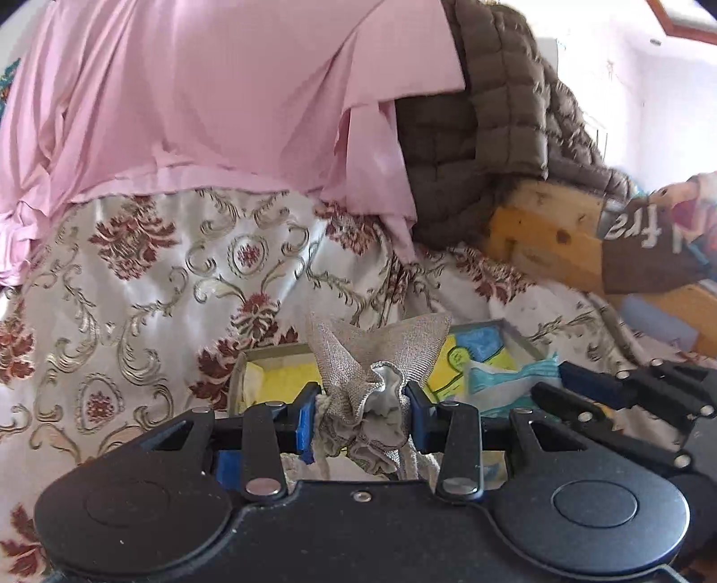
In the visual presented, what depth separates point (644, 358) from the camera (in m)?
0.292

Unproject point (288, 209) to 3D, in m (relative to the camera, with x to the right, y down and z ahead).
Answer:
(-0.124, -0.167, 0.531)

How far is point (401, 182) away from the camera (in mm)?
627

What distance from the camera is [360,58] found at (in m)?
0.604

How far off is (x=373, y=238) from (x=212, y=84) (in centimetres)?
59.2

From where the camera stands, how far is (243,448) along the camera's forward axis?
7.3 cm

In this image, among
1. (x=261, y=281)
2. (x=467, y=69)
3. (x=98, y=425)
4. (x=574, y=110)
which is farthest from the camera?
(x=574, y=110)

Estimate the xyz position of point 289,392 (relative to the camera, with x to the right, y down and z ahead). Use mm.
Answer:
(-83, 94, 368)

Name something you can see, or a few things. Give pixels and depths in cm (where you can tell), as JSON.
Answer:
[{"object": "grey-rimmed box", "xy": [512, 333], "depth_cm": 41.8}, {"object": "floral bedspread", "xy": [147, 269], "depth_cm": 40.1}, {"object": "bunched grey cloth", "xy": [377, 358]}]

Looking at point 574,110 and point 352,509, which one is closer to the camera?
point 352,509

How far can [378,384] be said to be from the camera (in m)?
0.137

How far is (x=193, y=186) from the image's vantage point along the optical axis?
0.511 m

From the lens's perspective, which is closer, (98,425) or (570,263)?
(98,425)

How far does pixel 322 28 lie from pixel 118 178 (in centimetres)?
67.2

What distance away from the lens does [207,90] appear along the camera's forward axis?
64.0 cm

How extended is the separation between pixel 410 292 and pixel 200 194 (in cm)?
40.6

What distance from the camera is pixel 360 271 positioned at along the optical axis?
52.7 centimetres

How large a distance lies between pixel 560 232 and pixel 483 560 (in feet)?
1.938
